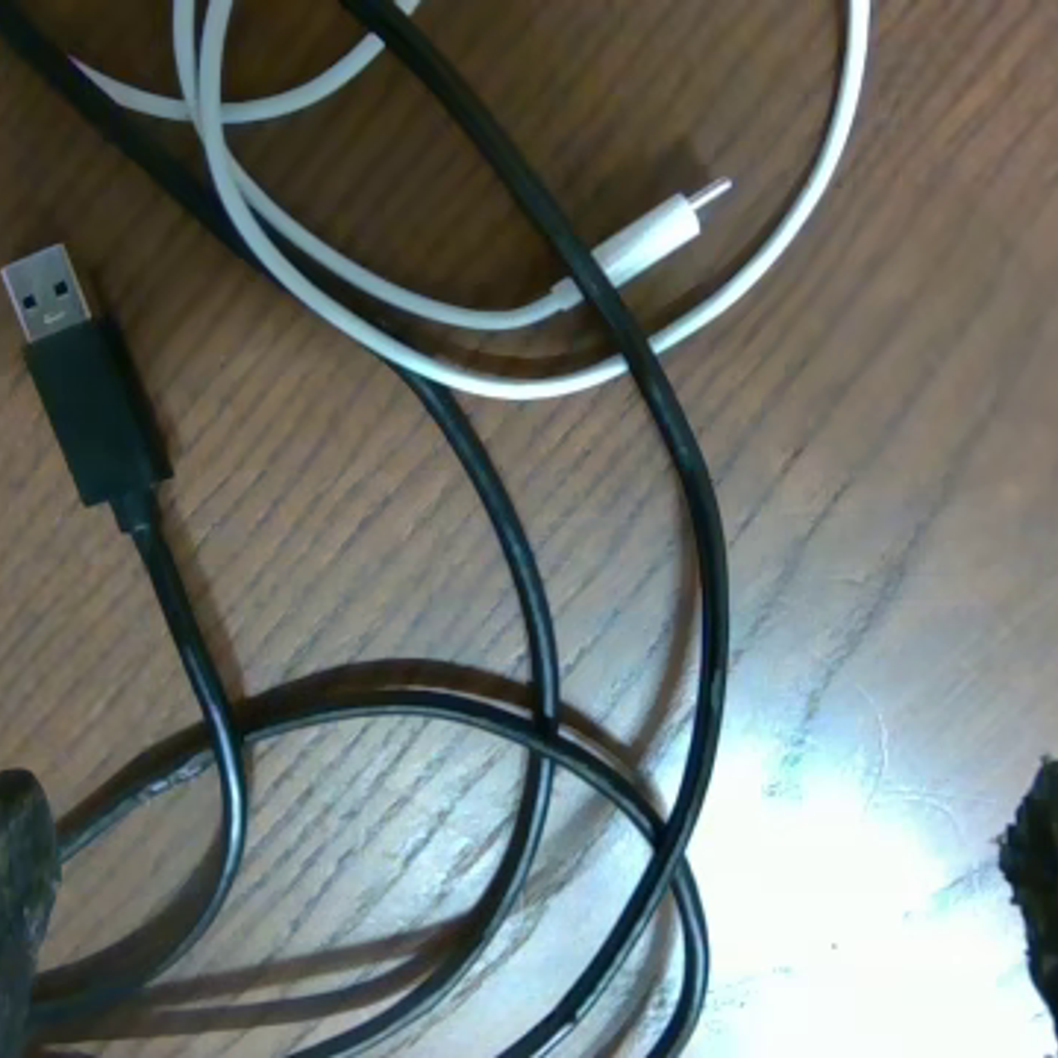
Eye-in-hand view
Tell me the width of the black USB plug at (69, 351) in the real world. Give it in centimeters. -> approx. 1.5 centimeters
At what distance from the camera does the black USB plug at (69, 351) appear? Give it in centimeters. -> approx. 14.7 centimeters
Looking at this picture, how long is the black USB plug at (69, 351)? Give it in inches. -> approx. 1.8 inches
